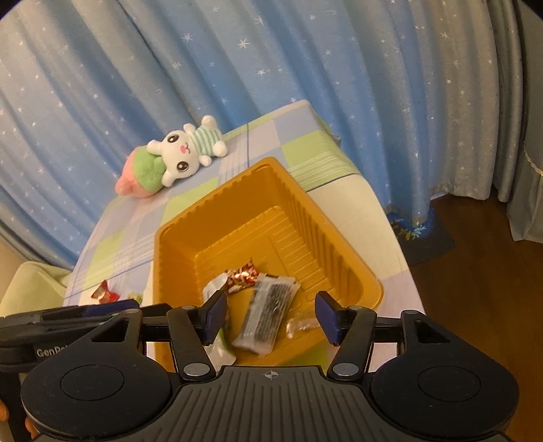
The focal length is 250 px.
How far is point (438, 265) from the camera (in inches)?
34.78

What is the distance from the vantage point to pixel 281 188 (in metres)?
0.326

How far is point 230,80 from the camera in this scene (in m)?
0.666

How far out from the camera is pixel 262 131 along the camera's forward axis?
58.7 centimetres

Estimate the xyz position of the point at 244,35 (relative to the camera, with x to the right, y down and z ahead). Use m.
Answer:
(-0.068, -0.537, 0.530)

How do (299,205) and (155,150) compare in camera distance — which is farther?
(155,150)

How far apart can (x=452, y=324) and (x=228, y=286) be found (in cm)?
86.8

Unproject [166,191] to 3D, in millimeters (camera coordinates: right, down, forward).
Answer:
(-267, -113, 615)

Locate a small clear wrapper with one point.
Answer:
(300,325)

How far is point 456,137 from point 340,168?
881 mm

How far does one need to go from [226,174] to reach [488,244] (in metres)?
1.090

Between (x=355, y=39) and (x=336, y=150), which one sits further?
(x=355, y=39)

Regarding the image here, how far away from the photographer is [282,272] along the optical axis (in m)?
0.299

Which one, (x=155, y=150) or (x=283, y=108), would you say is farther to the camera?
(x=283, y=108)

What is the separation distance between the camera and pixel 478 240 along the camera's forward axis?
2.752 ft

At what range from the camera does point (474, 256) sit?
2.671 feet

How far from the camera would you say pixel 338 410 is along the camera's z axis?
0.140ft

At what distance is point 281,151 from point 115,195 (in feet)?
2.545
